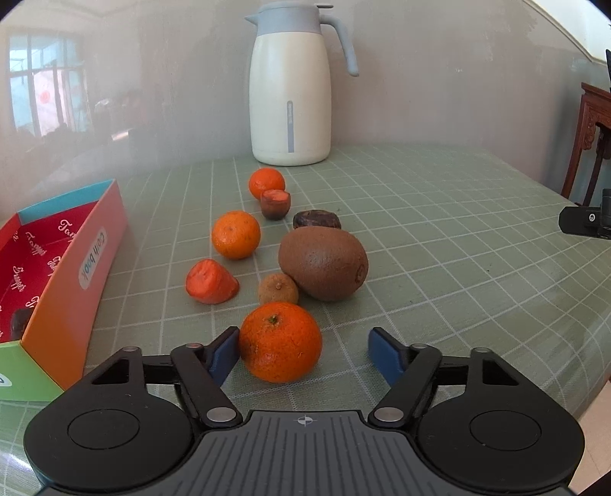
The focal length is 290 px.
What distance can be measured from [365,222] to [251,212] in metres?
0.119

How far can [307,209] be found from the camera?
0.298m

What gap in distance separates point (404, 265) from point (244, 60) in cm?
43.9

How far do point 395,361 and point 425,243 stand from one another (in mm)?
169

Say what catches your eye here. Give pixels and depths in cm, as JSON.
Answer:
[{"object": "green checked tablecloth", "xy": [439, 229], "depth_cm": 26.4}, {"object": "tangerine", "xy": [281, 342], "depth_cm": 12.4}, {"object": "cream jug", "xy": [290, 88], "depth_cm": 34.0}]

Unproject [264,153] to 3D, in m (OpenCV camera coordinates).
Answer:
(-0.061, -0.166, 0.405)

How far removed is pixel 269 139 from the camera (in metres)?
0.387

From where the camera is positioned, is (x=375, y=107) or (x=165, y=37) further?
(x=375, y=107)

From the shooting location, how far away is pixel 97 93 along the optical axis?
0.343 meters

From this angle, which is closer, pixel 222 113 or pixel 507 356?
pixel 507 356

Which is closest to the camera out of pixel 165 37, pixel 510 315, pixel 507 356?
pixel 507 356

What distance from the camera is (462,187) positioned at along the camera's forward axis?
14.17 inches

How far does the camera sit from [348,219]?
279mm

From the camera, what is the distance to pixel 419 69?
1.513 feet

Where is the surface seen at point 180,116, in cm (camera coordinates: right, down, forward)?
(-22.1, -26.2, 42.4)

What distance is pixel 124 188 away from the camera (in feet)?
1.242

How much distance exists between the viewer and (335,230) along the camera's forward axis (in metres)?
0.179

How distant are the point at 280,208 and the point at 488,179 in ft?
1.223
